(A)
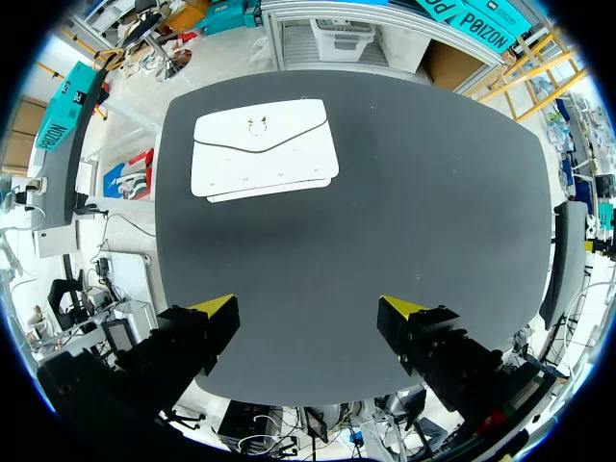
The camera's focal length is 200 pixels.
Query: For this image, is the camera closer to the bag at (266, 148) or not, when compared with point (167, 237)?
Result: Yep
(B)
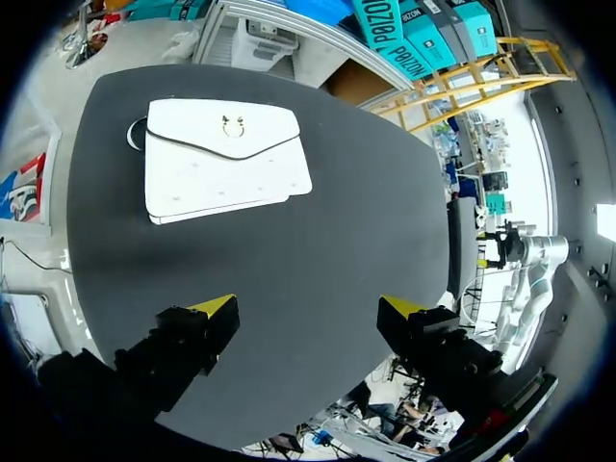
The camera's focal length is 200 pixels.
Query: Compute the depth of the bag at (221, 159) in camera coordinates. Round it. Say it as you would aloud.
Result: Twenty-three centimetres
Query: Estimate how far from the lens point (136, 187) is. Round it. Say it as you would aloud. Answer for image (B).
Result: Eighteen centimetres
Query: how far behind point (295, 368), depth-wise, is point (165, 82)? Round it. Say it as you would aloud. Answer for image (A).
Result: Sixty-four centimetres
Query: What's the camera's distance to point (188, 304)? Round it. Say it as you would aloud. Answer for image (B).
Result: Twenty-one centimetres
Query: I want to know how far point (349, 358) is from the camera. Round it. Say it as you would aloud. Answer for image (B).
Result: Thirty-nine centimetres
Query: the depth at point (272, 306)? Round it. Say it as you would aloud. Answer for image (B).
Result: Twenty-nine centimetres
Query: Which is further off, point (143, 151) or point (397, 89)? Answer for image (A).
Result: Point (143, 151)
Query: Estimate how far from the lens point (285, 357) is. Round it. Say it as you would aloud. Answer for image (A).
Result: Thirty-three centimetres
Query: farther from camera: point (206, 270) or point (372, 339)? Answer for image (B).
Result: Point (372, 339)
